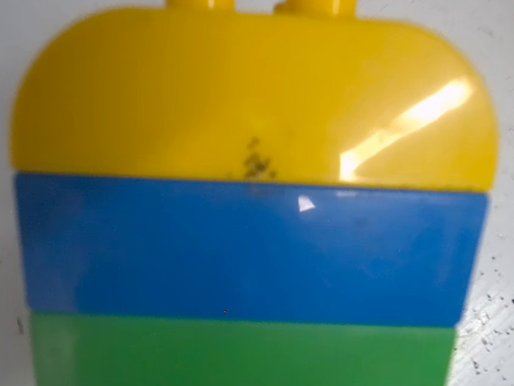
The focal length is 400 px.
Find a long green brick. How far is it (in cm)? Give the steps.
Location: (154, 373)
Opposite edges: (36, 370), (443, 384)
Size in the image = sqrt((443 - 36)**2 + (384 - 370)**2) = 407 px
Physical size ~ 6.0 cm
Depth = focal length * physical size / size in the image = 400 * 6.0 / 407 = 5.9 cm
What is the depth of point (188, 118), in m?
0.049
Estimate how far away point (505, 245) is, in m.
0.197
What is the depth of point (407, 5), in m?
0.206
